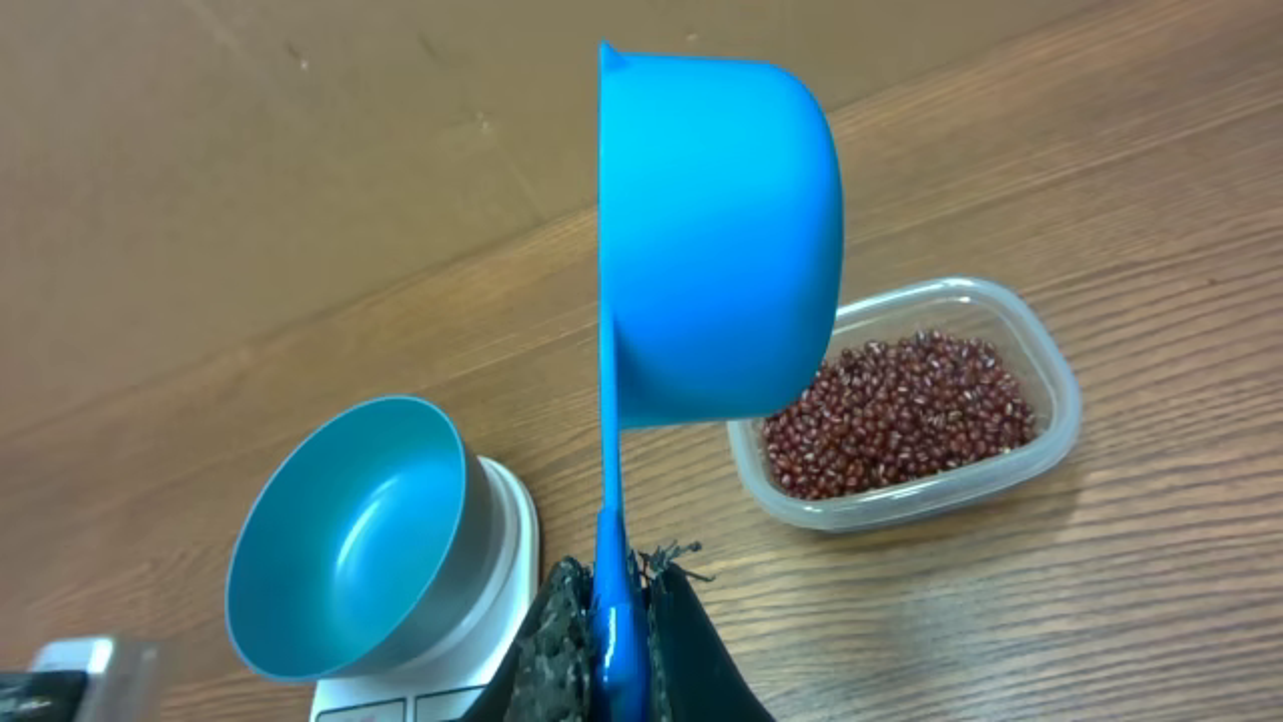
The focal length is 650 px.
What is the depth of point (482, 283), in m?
0.63
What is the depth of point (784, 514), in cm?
31.2
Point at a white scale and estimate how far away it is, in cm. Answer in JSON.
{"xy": [430, 690], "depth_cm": 38.1}
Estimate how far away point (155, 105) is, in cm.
52.6
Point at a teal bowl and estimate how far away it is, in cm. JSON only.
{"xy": [357, 558], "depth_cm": 43.6}
